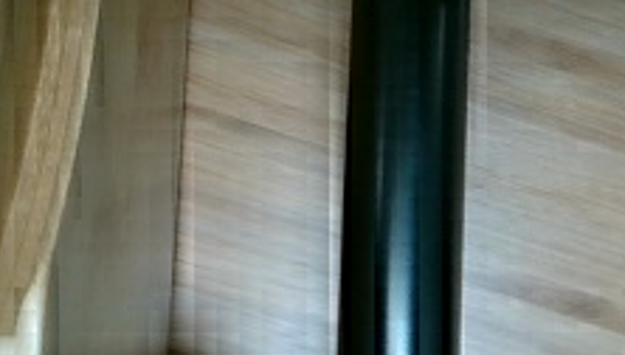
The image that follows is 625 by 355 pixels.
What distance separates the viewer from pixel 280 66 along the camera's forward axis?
220 mm

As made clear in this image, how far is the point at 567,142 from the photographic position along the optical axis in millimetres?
217

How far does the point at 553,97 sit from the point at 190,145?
3.65 inches

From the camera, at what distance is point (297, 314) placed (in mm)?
219

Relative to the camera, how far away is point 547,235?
0.216 metres

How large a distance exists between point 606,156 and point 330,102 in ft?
0.234

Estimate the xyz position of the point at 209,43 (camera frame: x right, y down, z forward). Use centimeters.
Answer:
(-2.6, -3.4, 22.1)

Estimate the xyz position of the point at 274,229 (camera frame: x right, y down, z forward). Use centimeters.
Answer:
(-0.9, 1.3, 22.0)

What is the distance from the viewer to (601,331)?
215mm

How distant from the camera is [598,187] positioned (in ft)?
0.709

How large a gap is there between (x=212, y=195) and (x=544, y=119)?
86mm

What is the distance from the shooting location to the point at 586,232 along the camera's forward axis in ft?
0.709

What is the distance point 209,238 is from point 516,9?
9.7 centimetres

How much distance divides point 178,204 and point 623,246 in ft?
0.366

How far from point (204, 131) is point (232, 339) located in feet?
0.171

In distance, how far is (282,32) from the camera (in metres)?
0.220

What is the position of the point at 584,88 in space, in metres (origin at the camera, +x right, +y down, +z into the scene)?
(0.069, -0.023, 0.217)

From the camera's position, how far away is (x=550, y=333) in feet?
0.708
